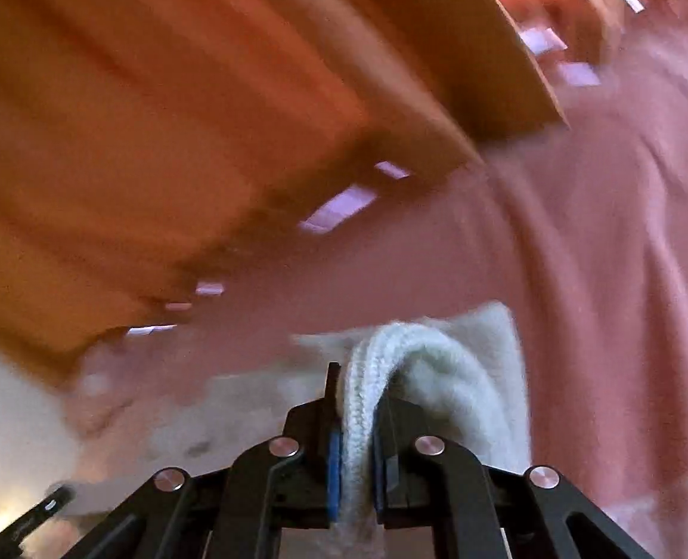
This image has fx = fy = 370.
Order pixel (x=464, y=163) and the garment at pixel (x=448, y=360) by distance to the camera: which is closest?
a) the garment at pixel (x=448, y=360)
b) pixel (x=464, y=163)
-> a) the garment at pixel (x=448, y=360)
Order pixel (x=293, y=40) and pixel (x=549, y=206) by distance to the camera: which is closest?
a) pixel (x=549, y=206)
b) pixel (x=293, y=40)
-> a) pixel (x=549, y=206)
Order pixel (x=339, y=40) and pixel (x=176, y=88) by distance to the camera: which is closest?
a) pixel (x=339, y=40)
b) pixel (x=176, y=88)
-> a) pixel (x=339, y=40)
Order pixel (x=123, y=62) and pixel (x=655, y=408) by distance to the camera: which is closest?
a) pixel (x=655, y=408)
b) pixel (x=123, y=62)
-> a) pixel (x=655, y=408)
